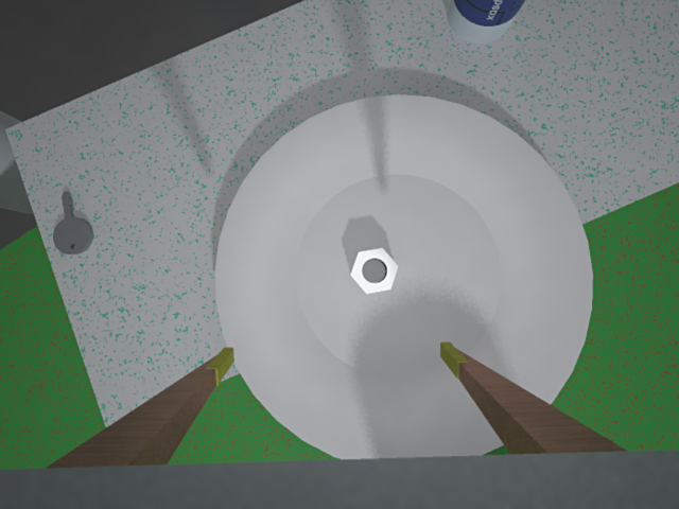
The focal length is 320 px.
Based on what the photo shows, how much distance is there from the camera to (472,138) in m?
0.207

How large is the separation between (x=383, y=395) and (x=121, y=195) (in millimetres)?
225

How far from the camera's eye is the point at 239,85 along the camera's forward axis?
0.755 ft

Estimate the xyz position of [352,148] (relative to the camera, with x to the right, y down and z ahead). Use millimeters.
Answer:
(9, -70, 212)

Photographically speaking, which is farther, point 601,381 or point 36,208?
point 36,208

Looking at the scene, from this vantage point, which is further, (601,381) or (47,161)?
(47,161)

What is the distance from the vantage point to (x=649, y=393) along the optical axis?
0.664 ft

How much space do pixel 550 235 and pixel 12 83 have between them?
60.05 inches

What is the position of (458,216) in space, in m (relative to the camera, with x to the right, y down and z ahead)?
(0.079, -0.025, 0.212)

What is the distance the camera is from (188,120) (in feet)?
0.752

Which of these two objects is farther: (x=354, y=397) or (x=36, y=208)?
(x=36, y=208)

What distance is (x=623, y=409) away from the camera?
0.663 ft

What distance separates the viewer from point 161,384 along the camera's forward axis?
21.3 cm

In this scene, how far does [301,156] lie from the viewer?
0.211 meters

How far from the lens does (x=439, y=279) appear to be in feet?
0.685

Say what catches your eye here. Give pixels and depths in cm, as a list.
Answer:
- nut (387, 263): 19.7 cm
- plate (453, 281): 20.8 cm
- key (72, 230): 22.1 cm

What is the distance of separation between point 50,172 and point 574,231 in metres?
0.357

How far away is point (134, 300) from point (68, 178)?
0.101 metres
